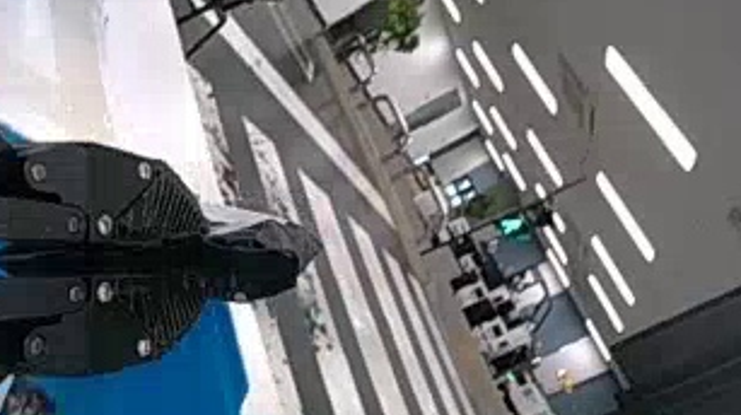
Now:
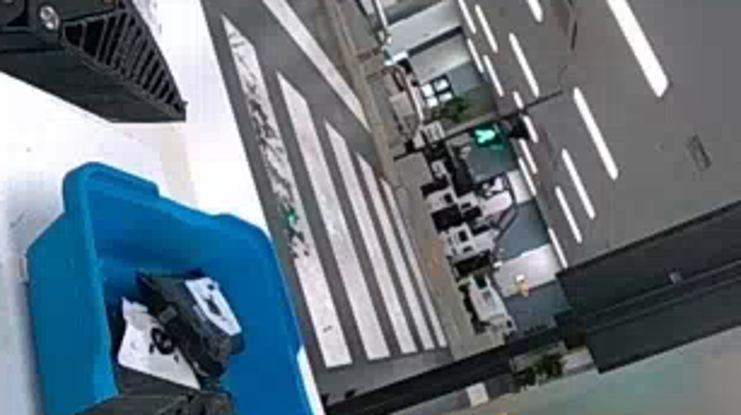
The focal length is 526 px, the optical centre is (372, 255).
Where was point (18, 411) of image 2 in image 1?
out of view
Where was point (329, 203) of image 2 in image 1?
[354, 297]
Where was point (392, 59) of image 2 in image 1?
[413, 161]
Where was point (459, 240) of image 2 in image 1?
[494, 334]
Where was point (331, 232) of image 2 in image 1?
[358, 327]
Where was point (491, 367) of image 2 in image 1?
out of view
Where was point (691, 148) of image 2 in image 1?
[732, 221]
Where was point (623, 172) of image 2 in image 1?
[661, 253]
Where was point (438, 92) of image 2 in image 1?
[461, 192]
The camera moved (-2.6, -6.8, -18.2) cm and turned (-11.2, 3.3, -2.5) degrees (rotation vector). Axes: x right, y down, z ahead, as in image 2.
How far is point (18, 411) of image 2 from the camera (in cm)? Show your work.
Same point in image 1: out of view, so can't triangulate
Depth by eye ≈ 28.6 cm
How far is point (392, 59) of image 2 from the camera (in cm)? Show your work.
Same point in image 1: (413, 161)
Lens distortion: small
With the camera's turn undone = (413, 161) rotated by (11.2, -3.3, 2.5) degrees = (391, 51)
Shift in y = 51 − 59 = -8 px, too small to triangulate
Depth by eye ≈ 779.1 cm
